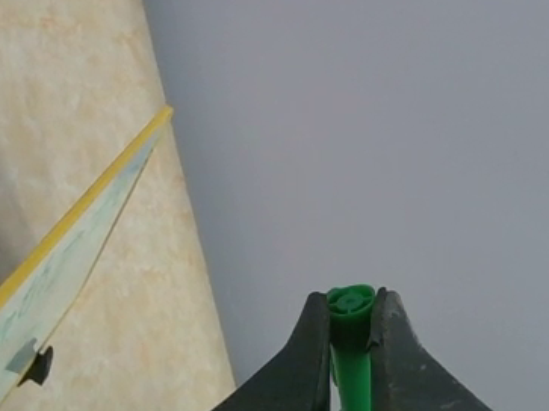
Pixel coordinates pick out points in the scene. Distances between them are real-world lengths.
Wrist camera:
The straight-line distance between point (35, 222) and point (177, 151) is 38.0 cm.
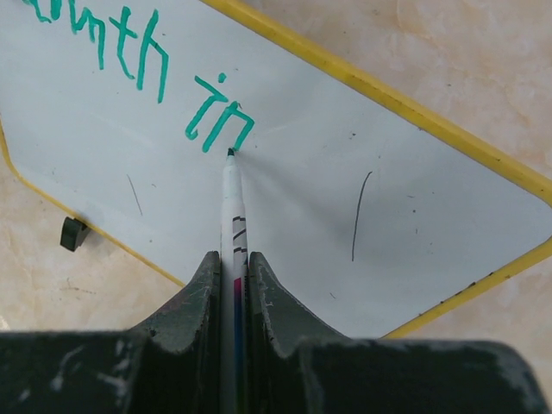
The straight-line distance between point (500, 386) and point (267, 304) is 6.0 cm.
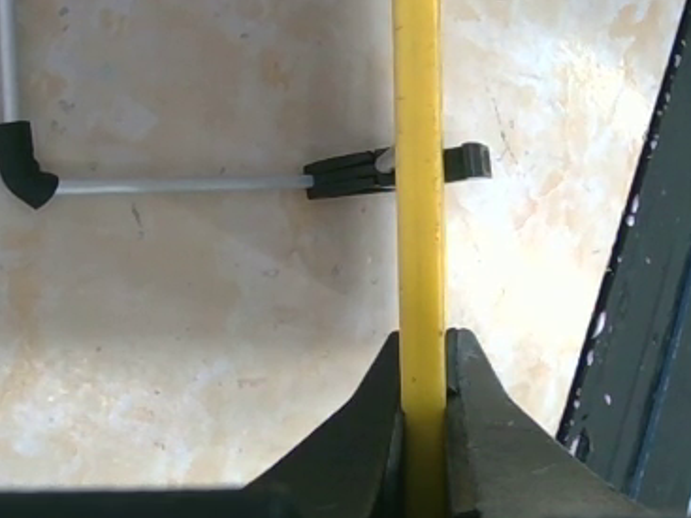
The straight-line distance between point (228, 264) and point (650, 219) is 24.7 cm.
